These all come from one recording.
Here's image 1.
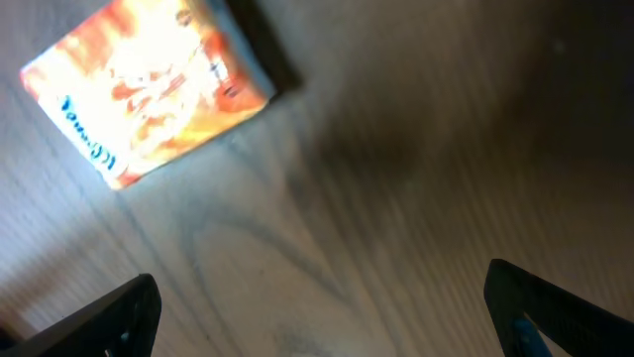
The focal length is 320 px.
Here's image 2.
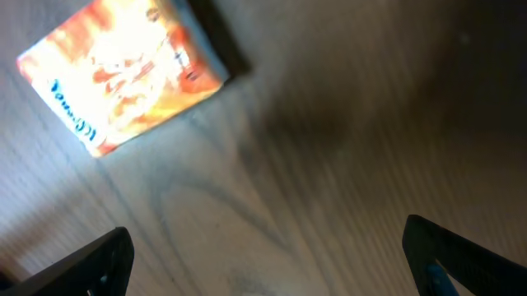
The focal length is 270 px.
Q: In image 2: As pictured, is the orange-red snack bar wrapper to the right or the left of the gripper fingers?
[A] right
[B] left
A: B
